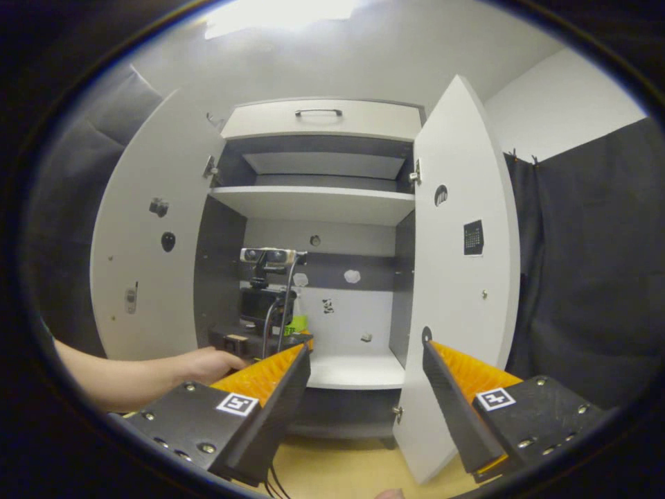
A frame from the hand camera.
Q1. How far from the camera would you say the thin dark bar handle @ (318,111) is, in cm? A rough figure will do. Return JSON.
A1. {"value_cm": 45}

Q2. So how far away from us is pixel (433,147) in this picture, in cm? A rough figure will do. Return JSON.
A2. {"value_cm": 33}

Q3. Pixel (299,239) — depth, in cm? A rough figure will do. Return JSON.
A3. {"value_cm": 71}

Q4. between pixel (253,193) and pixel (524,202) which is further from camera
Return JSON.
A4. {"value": "pixel (524,202)"}

